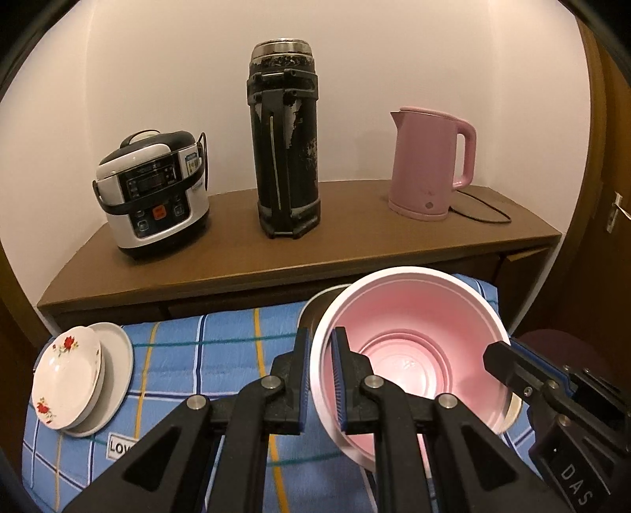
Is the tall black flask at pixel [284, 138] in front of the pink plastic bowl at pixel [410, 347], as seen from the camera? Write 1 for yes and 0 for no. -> 0
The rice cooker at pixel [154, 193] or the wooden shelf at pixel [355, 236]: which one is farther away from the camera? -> The wooden shelf
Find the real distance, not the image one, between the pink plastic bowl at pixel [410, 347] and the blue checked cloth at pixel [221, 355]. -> 21.8 cm
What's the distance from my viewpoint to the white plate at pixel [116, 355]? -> 24.5 cm
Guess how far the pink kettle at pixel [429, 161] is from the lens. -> 40.5 cm
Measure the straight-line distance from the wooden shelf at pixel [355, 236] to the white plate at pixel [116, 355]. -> 42.7 cm
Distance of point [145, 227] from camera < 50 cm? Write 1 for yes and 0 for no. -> 1
